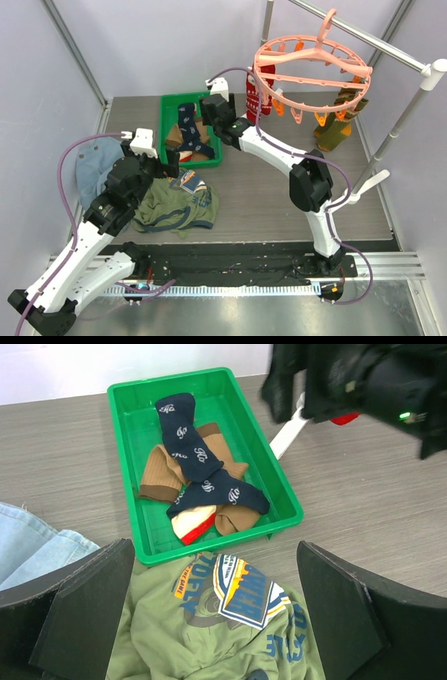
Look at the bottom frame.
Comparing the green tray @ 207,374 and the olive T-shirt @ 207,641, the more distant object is the green tray.
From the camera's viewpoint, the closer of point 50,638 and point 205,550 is point 50,638.
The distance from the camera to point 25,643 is 6.5 centimeters.
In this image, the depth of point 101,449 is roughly 53.6 centimeters.
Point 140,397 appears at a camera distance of 56.5 centimeters.
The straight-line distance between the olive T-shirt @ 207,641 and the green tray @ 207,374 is 48.9 centimeters.
